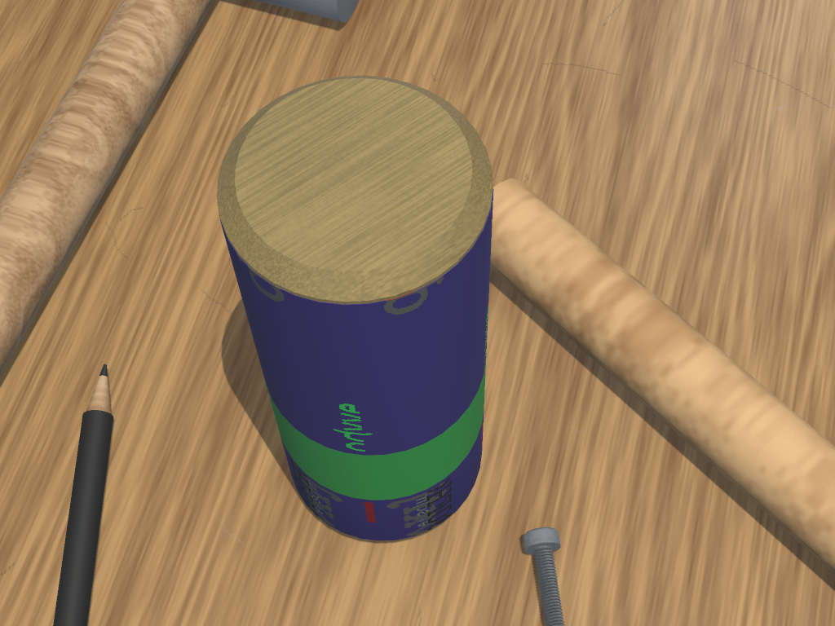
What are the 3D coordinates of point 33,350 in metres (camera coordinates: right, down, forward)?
(-0.113, 0.011, 0.382)

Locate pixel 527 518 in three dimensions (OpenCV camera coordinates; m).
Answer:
(0.030, 0.056, 0.352)

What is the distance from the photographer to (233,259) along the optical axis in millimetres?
251

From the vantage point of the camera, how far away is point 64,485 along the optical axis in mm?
360

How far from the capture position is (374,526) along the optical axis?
0.335 metres

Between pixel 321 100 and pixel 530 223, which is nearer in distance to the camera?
pixel 321 100

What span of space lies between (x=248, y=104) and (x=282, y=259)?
20.0 centimetres

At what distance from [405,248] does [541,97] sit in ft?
0.658

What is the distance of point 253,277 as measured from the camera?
244mm

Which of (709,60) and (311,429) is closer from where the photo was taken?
(311,429)

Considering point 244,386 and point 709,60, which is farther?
point 709,60

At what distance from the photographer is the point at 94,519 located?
34.8cm

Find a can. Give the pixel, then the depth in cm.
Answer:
(367, 294), 23.6 cm

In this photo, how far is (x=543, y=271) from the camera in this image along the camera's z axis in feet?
1.195

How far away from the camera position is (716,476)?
0.357 m

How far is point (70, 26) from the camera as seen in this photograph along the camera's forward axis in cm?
44.5

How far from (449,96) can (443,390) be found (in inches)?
6.68

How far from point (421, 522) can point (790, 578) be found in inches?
3.87
